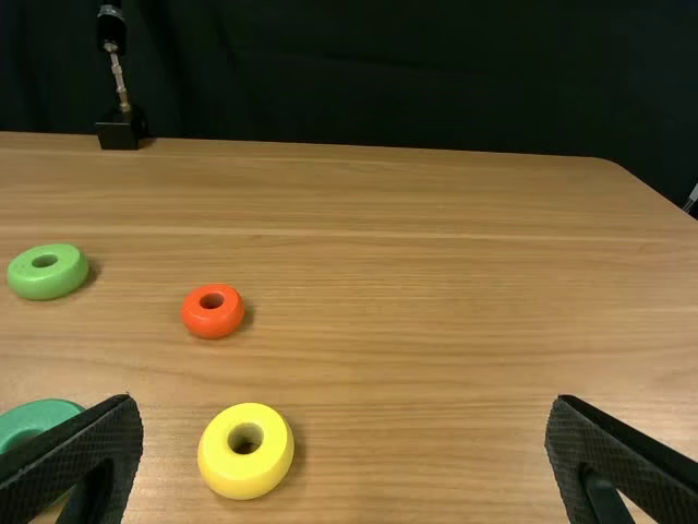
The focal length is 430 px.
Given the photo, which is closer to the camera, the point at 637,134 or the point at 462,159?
the point at 462,159

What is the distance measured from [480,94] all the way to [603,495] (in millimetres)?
692

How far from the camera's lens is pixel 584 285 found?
0.379 metres

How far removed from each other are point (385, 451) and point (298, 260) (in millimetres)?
188

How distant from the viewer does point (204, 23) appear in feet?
2.041

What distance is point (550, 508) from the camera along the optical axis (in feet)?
0.719

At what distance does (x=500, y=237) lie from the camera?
0.435m

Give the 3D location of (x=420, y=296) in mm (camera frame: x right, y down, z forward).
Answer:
(64, 27, 350)

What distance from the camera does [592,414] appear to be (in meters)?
0.079

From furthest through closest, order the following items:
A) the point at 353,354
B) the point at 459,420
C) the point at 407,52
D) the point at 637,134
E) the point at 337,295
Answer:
the point at 637,134
the point at 407,52
the point at 337,295
the point at 353,354
the point at 459,420

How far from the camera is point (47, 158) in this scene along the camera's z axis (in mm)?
506

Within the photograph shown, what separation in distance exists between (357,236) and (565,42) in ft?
1.608

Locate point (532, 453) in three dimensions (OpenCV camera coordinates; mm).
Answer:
(111, 110, 243)

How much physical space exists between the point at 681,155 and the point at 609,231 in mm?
418

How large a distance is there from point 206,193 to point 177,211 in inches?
1.75

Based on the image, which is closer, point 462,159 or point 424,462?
point 424,462

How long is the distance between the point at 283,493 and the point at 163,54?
66.3 centimetres

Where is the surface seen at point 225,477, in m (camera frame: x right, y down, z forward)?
(-0.056, 0.102, 0.201)

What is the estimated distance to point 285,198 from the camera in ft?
1.542

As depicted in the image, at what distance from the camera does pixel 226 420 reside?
22.4 cm

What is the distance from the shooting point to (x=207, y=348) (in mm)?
290

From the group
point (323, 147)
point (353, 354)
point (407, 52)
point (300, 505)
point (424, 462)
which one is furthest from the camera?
point (407, 52)

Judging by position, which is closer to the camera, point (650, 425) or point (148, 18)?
point (650, 425)
